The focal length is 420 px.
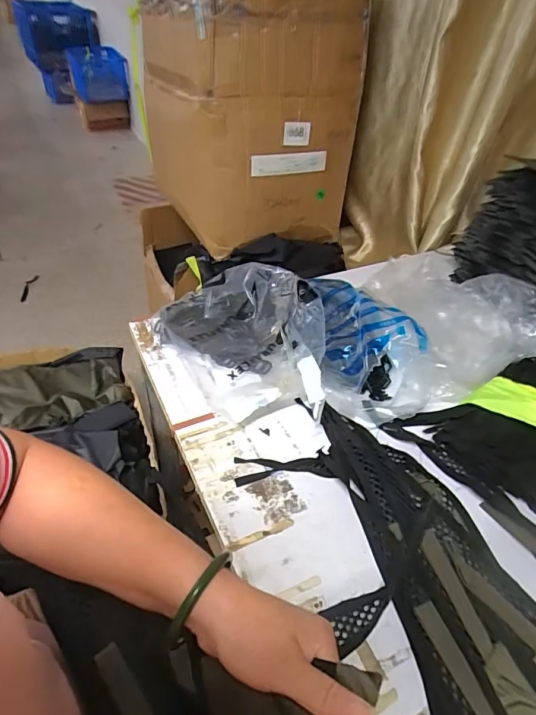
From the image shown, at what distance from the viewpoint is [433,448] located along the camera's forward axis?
58.5cm

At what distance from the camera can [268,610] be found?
0.279m

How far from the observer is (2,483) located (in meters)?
0.302

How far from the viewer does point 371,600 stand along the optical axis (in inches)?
17.04

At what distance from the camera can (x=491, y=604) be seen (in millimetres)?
442

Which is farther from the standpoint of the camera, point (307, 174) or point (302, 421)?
point (307, 174)

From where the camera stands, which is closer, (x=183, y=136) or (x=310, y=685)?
(x=310, y=685)

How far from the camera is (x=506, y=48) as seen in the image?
0.806m

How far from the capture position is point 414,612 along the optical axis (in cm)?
42.3

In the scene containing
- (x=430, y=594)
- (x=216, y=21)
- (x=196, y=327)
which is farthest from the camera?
(x=216, y=21)

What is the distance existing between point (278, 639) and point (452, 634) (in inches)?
9.44

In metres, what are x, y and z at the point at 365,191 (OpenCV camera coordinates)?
(0.289, -0.493, 1.263)

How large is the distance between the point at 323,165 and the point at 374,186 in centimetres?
22.2

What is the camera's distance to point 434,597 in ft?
1.415

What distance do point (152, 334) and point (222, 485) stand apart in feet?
1.049

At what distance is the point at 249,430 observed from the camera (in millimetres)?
599

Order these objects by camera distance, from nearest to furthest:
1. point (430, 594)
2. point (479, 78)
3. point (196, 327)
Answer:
1. point (430, 594)
2. point (196, 327)
3. point (479, 78)

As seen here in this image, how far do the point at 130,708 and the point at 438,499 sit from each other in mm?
390

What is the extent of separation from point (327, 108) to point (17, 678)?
3.777 ft

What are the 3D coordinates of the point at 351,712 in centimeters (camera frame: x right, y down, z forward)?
(4.8, 20.6, 24.4)

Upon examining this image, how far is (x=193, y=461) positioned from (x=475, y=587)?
352mm

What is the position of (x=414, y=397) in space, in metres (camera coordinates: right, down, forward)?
(0.228, 0.064, 0.667)

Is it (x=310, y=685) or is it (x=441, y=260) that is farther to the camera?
(x=441, y=260)
